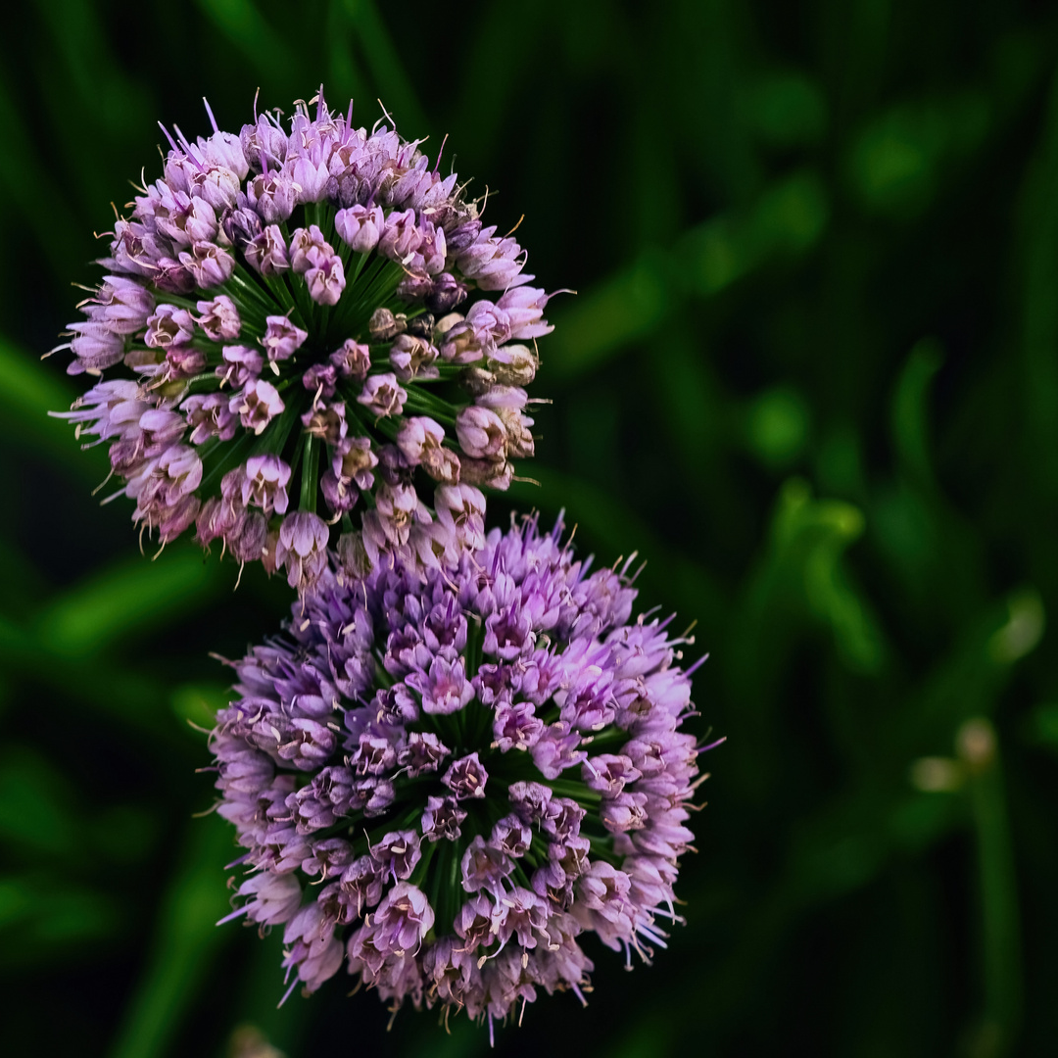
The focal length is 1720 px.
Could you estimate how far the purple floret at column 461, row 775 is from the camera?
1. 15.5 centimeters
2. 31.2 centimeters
1. 15.5 centimeters

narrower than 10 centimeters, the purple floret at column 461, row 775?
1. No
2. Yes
2. Yes

